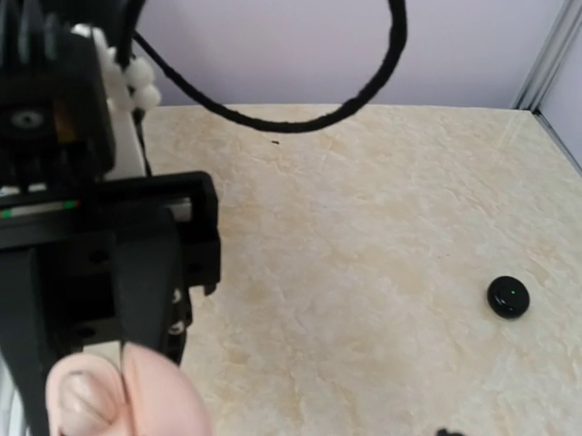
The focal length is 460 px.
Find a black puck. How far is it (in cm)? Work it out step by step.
Pixel: (507, 295)
Edges: (492, 281), (524, 313)
Size in the image = sqrt((524 - 492)**2 + (313 - 281)**2) = 45 px
Real size ~ 4.8 cm
Depth = focal length * real size / size in the image = 460 * 4.8 / 45 = 49.1 cm
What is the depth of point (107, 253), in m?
0.15
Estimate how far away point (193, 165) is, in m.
0.57
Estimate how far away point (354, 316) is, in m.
0.45
